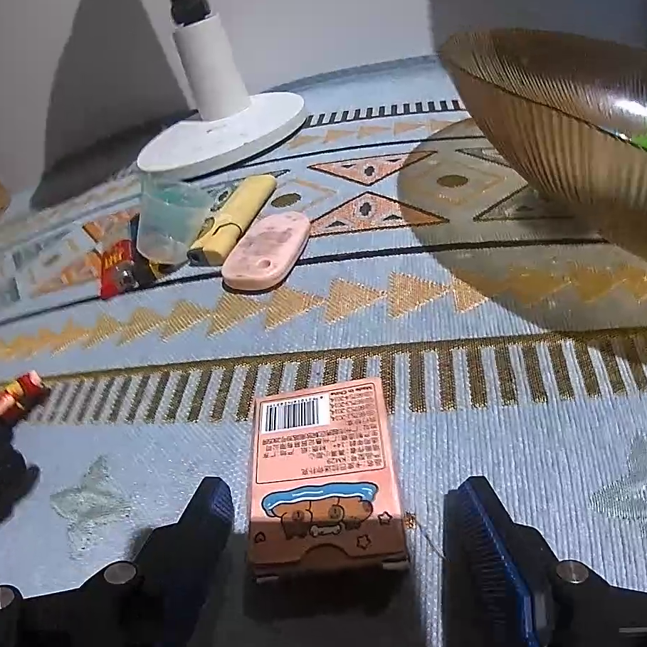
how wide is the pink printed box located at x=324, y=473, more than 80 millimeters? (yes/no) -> no
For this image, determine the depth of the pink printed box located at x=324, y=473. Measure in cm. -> 11.4
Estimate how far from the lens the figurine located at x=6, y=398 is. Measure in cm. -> 17.2
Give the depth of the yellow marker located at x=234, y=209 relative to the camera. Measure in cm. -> 23.4
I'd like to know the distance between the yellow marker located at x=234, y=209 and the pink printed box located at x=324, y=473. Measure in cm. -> 17.8
